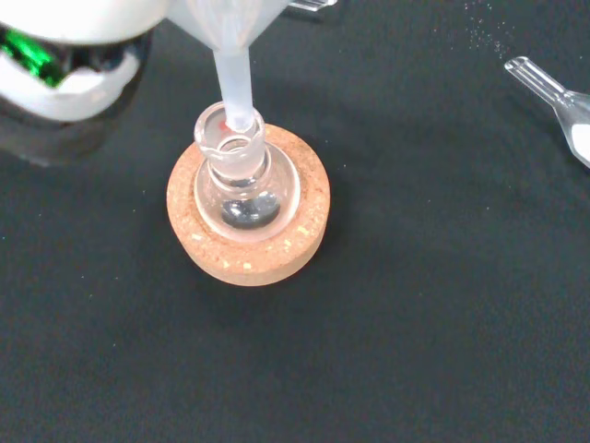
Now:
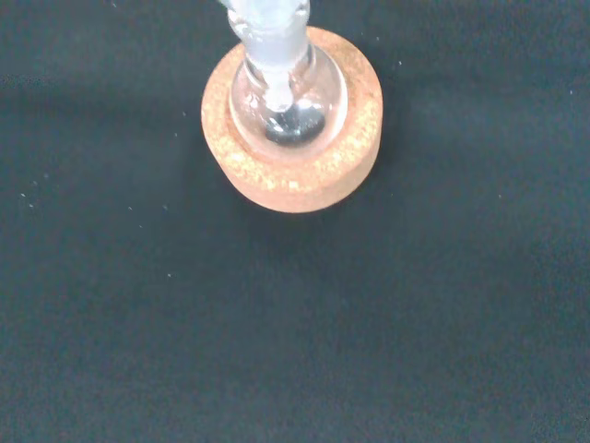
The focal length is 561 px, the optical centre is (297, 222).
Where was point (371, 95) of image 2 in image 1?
[321, 191]
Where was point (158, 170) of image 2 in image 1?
[116, 239]
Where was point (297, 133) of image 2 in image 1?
[252, 218]
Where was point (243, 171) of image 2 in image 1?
[202, 250]
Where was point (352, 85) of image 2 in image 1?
[304, 180]
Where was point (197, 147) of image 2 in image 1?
[156, 221]
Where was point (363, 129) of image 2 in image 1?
[312, 220]
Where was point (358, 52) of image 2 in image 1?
[311, 151]
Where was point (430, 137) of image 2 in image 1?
[368, 232]
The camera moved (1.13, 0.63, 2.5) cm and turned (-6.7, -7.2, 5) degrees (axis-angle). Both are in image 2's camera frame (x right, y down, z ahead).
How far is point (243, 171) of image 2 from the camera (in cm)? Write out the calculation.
In image 1: (202, 250)
Lens distortion: small
Corrected for the turn = (202, 250) rotated by (6.7, 7.2, -5) degrees = (273, 189)
Disparity in x = 273 - 243 = 30 px
Pixels from centre = 273 - 297 = -24 px
Depth = (focal length * move right - pixels from centre * move ahead) / disparity = (561 * 1.13 - (-24) * 2.5) / 30 = (633.93 - (-60)) / 30 = 693.93 / 30 = 23.1 cm
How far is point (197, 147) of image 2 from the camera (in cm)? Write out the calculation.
In image 1: (156, 221)
Lens distortion: small
Corrected for the turn = (156, 221) rotated by (6.7, 7.2, -5) degrees = (226, 165)
Disparity in x = 226 - 197 = 29 px
Pixels from centre = 226 - 297 = -71 px
Depth = (focal length * move right - pixels from centre * move ahead) / disparity = (561 * 1.13 - (-71) * 2.5) / 29 = (633.93 - (-177.5)) / 29 = 811.43 / 29 = 28.0 cm
